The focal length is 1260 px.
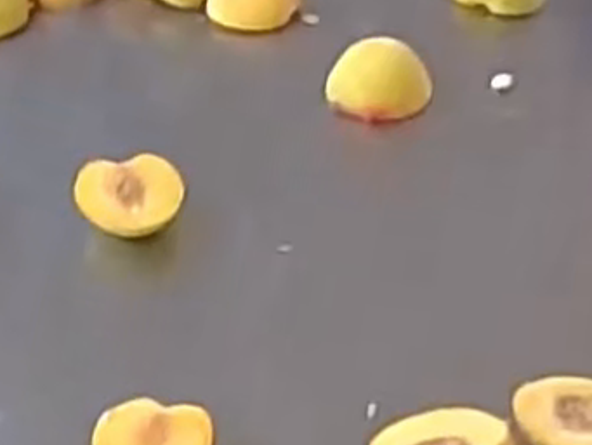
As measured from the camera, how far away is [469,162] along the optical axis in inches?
29.63

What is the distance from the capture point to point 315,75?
84.4cm

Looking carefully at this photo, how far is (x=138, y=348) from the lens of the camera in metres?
0.662

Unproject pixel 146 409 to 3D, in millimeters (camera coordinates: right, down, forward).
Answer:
(-70, 88, 592)

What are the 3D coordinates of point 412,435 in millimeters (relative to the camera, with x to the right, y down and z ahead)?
(51, 94, 575)

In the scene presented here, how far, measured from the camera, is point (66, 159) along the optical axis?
764mm

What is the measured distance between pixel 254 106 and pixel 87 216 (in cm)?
15.2

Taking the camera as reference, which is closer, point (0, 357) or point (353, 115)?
point (0, 357)

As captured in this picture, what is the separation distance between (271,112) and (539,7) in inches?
8.41

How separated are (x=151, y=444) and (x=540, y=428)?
0.572 ft

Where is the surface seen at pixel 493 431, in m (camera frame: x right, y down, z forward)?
(0.084, 0.090, 0.564)

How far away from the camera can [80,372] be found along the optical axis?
2.127 ft

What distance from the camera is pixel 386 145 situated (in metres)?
0.776

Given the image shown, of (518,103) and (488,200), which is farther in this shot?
(518,103)

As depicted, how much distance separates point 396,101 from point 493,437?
290 millimetres

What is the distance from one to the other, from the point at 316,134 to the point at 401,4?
0.169 m

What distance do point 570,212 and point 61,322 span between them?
0.285 meters

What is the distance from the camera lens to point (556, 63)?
2.795 feet

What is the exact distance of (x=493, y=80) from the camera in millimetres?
824

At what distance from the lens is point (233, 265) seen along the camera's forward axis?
2.307ft

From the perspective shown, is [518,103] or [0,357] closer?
[0,357]
